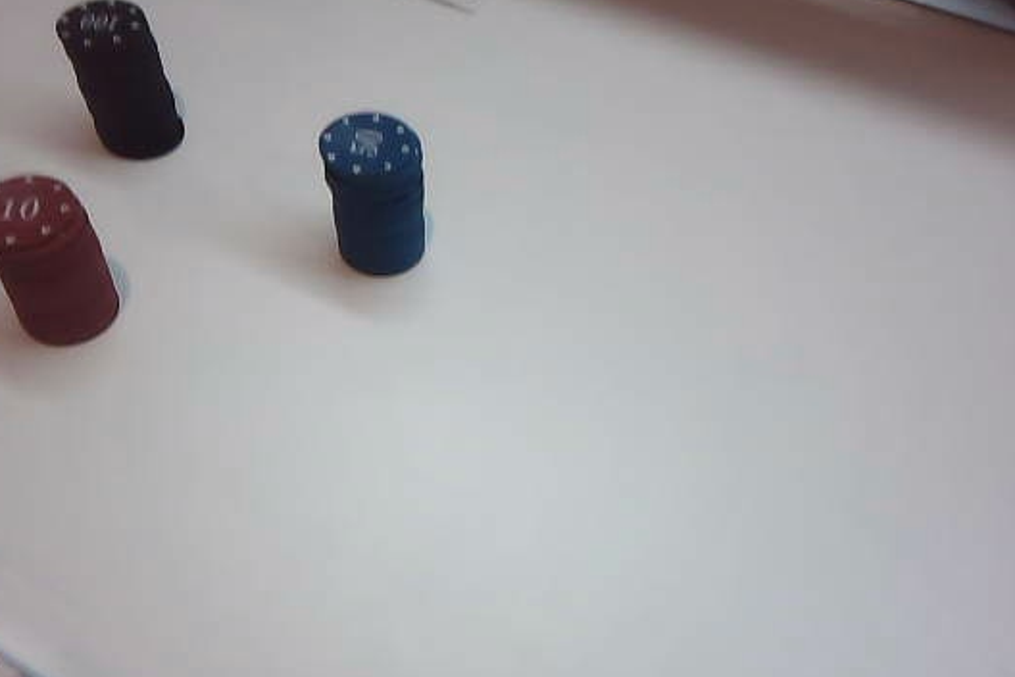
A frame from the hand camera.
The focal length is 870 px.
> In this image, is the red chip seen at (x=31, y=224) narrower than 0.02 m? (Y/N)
N
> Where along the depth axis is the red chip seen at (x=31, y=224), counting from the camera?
around 0.322 m
